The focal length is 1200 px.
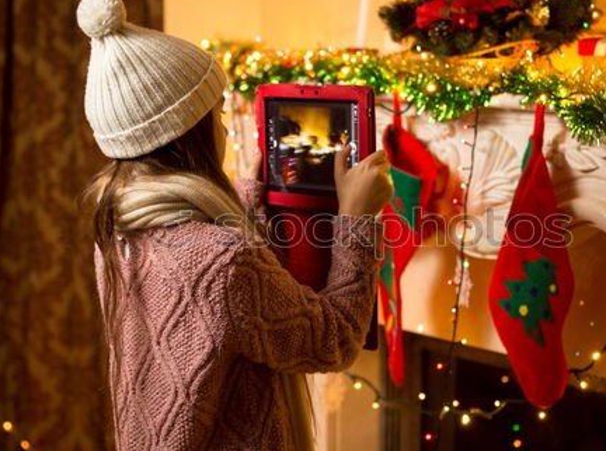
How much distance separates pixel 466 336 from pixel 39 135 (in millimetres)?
1337

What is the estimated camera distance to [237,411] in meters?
1.58

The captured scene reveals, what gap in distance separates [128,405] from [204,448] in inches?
5.0

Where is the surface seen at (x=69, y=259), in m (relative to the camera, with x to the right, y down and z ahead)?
(-0.63, 0.09, 3.29)

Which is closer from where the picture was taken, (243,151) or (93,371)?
(243,151)

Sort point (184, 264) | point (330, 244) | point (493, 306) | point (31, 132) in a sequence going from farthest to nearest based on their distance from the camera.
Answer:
point (31, 132) → point (493, 306) → point (330, 244) → point (184, 264)

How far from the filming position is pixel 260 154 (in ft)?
6.39

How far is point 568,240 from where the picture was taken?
213 cm

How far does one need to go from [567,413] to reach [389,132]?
79 centimetres

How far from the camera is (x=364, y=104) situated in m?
1.81

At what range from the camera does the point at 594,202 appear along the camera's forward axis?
208cm

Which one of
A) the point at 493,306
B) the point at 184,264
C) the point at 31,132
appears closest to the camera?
the point at 184,264

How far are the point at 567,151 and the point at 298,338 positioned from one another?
2.59 feet

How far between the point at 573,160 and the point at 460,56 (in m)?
0.30

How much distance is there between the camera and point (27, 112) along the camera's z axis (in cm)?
323

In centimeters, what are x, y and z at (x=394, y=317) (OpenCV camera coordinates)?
(18, 18, 234)

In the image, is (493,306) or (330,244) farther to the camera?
(493,306)

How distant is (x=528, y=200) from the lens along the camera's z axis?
6.85 ft

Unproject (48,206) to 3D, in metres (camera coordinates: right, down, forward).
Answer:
(-0.68, -0.05, 3.26)

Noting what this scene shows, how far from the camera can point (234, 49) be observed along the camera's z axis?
8.44 ft

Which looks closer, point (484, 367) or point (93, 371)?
point (484, 367)

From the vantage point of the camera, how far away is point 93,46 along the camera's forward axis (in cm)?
158

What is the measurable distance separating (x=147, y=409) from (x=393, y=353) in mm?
894
